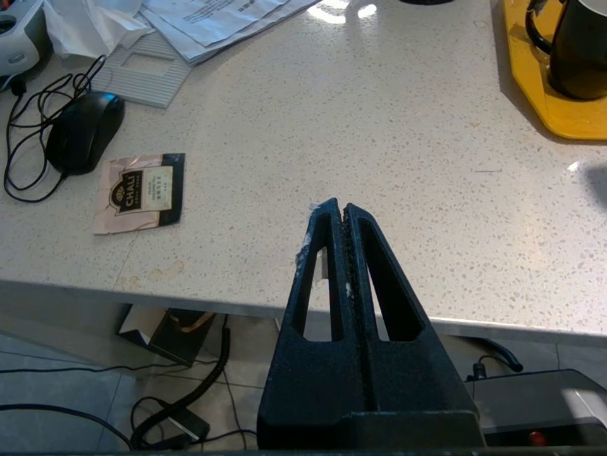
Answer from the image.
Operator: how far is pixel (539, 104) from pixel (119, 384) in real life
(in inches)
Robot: 49.4
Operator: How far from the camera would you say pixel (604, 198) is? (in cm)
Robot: 37.0
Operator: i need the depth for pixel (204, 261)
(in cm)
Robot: 38.9
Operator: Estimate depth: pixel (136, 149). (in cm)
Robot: 46.7
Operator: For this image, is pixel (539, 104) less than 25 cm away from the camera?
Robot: No.
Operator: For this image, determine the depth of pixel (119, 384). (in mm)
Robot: 1192
